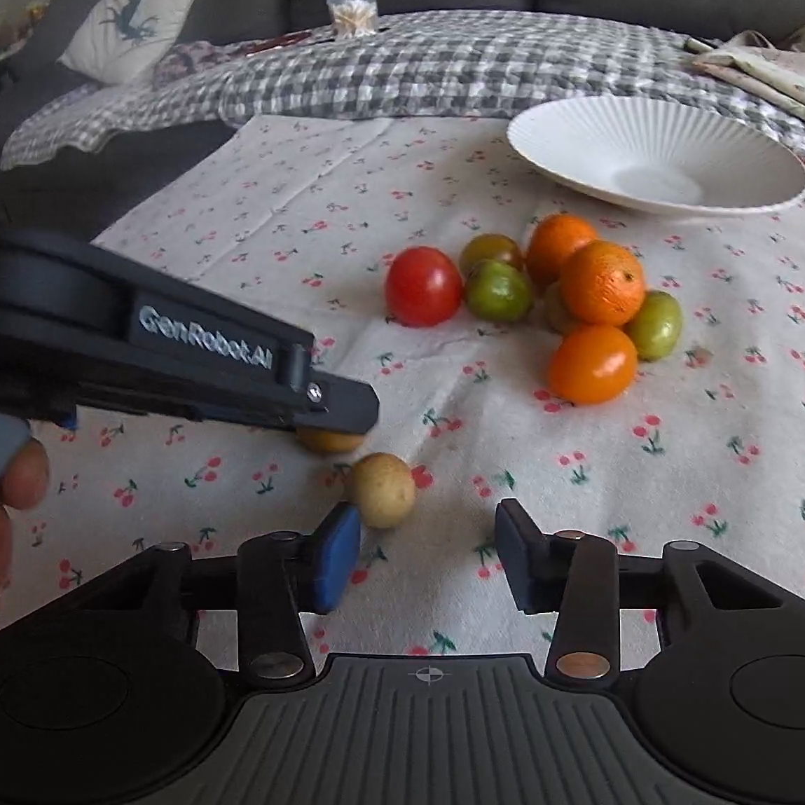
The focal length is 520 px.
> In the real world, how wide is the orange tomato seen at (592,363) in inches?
1.4
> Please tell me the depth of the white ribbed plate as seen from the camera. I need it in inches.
14.2
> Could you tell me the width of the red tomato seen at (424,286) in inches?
1.5
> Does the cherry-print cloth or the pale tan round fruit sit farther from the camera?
cherry-print cloth
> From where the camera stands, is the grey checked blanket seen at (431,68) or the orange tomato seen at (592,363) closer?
orange tomato
